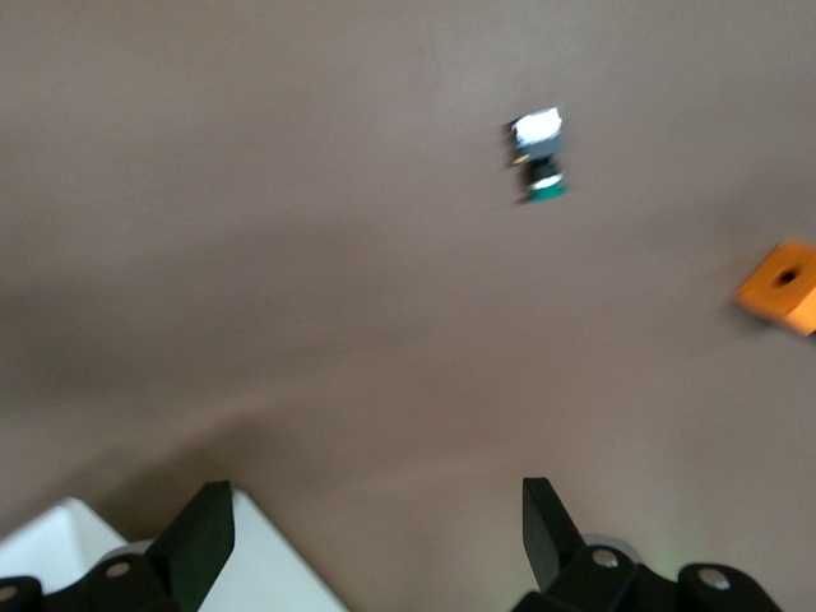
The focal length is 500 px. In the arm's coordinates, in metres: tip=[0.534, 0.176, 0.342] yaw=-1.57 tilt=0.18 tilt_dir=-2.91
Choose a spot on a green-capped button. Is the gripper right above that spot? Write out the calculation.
Green-capped button: pixel (538, 158)
Spot straight below the gripper: (382, 268)
Gap right in the picture: about 0.147 m
Gap up in the picture: about 0.104 m
Picture right, in the arm's axes = (cos(yaw), sin(yaw)) = (cos(-1.57), sin(-1.57)) = (0.001, -1.000)
Picture up, in the arm's axes = (-sin(yaw), cos(yaw)) = (1.000, 0.001)
Move = gap right * picture right + gap up * picture up = 0.147 * (0.001, -1.000) + 0.104 * (1.000, 0.001) = (0.104, -0.147) m
Target = tip + move = (0.534, 0.176) + (0.104, -0.147) = (0.638, 0.029) m
Length of the move = sqrt(0.104^2 + (-0.147)^2) = 0.180 m
Lined up (within 0.02 m)? 0.180 >= 0.02, so no
